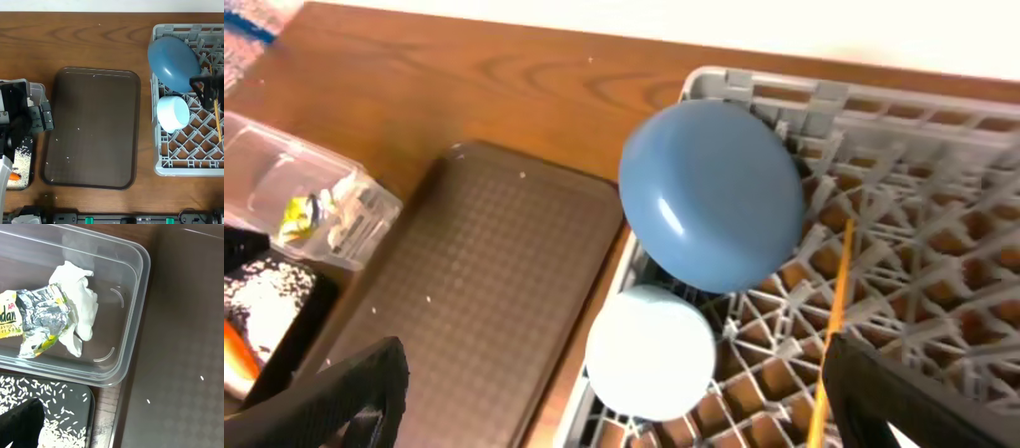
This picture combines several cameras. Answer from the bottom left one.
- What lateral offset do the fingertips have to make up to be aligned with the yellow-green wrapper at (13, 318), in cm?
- Left by 15 cm.
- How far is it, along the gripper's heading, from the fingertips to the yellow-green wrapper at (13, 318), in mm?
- 155 mm.
